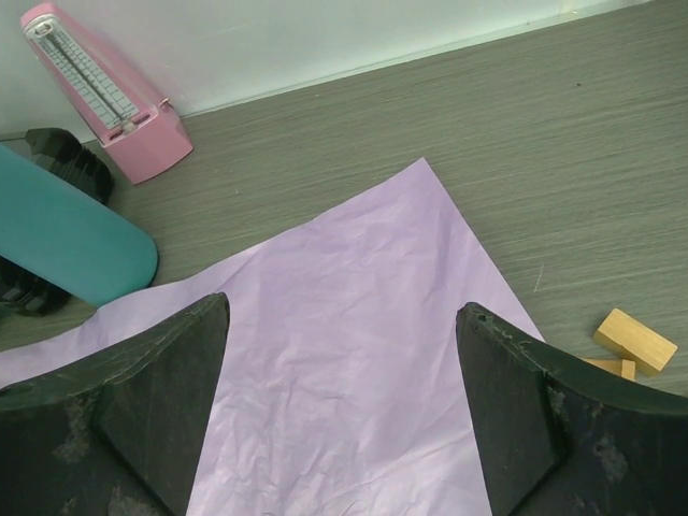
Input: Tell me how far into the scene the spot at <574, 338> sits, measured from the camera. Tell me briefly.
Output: Maybe 38.2 cm.
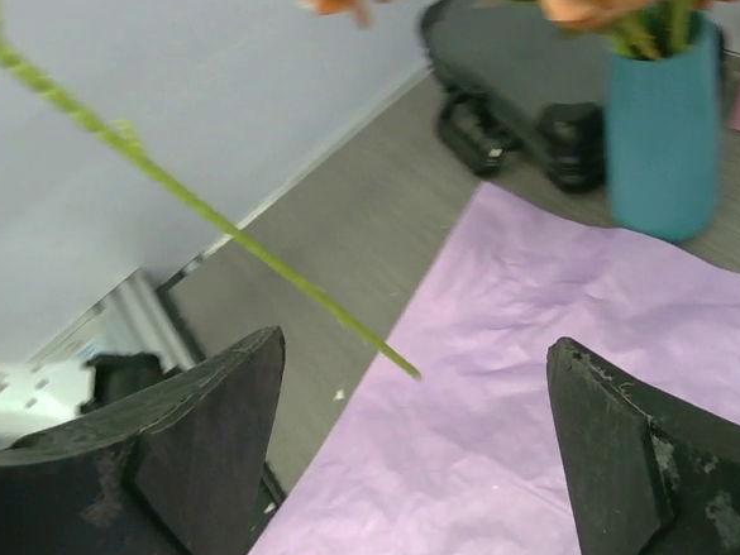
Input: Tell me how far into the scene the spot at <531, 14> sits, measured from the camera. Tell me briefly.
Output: Maybe 63.8 cm.
